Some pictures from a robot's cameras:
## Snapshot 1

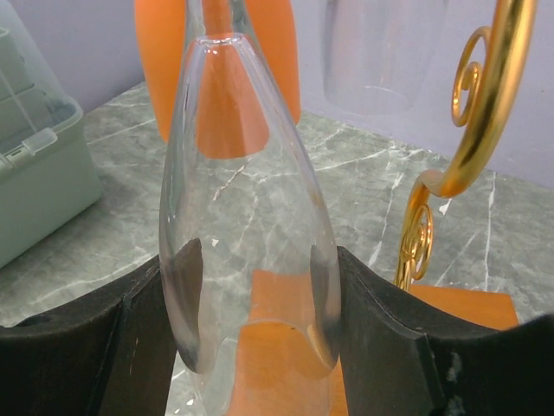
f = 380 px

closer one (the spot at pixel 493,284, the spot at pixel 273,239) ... the spot at pixel 273,239
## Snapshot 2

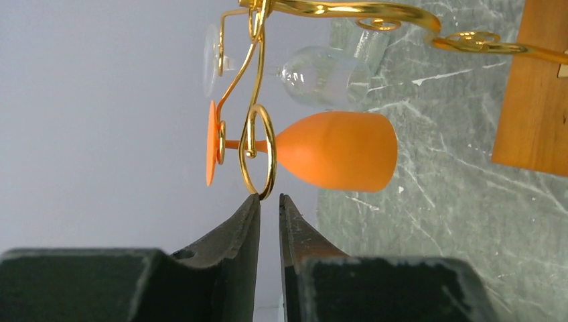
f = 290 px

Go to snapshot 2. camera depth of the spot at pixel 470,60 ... 15.1 inches
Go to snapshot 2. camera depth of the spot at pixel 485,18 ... 14.4 inches
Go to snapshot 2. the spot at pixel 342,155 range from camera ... 9.7 inches
